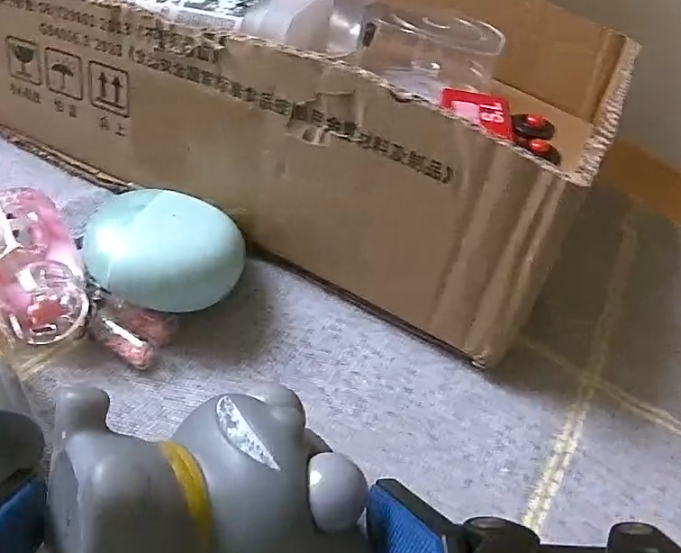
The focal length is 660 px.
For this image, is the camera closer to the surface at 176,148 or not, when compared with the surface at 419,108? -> no
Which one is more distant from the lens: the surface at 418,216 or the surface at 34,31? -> the surface at 34,31
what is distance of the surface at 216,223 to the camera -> approx. 22.0 centimeters
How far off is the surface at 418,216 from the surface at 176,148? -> approx. 9.2 centimeters
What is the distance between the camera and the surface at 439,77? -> approx. 34.1 centimeters
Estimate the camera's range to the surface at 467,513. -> approx. 18.0 centimeters
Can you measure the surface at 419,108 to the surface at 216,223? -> approx. 7.9 centimeters
